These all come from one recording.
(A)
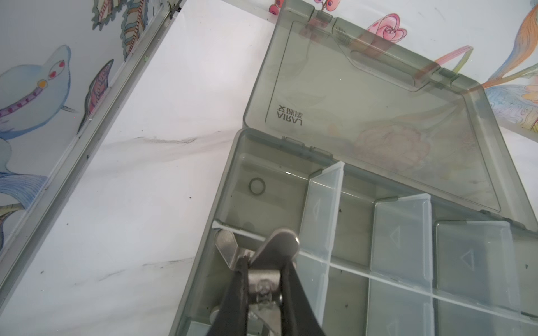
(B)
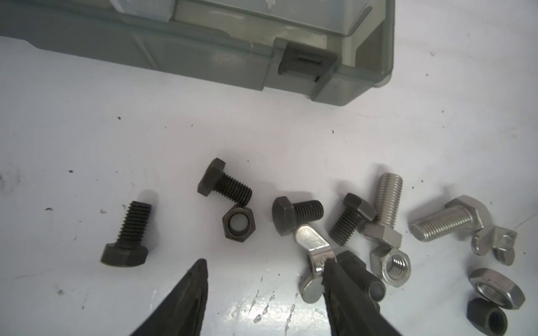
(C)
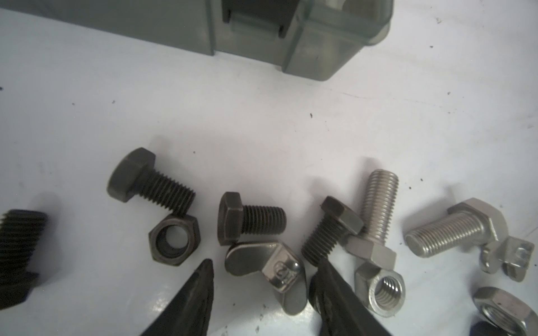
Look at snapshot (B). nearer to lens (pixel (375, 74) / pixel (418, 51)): pixel (375, 74)
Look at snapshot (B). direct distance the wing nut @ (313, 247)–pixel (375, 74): 10.7 centimetres
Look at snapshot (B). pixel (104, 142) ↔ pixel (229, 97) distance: 9.1 centimetres
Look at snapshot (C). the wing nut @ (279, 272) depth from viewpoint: 9.3 centimetres
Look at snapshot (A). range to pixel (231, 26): 22.0 centimetres
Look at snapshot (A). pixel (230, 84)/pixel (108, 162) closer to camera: pixel (108, 162)
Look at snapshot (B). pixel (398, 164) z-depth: 15.9 centimetres
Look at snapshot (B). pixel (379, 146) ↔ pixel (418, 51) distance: 9.8 centimetres
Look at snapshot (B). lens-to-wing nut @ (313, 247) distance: 12.6 centimetres
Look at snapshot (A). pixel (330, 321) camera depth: 15.8 centimetres
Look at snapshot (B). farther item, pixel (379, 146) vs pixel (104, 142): pixel (379, 146)
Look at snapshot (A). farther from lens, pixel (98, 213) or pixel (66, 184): pixel (66, 184)
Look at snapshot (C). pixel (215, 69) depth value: 11.0 centimetres
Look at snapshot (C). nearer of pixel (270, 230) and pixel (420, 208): pixel (270, 230)
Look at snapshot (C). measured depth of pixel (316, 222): 11.3 centimetres
